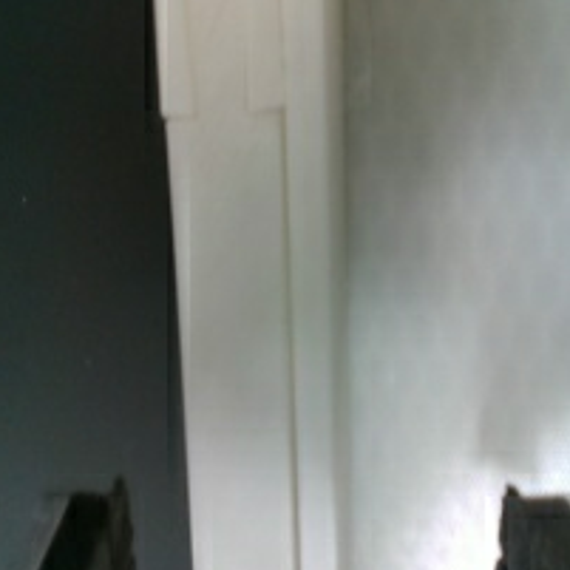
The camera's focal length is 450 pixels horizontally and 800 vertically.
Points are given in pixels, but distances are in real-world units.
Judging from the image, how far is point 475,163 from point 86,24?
9.0 centimetres
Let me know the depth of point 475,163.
9.0 centimetres
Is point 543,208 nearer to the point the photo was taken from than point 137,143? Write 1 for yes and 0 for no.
1
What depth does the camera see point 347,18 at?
9.2 centimetres
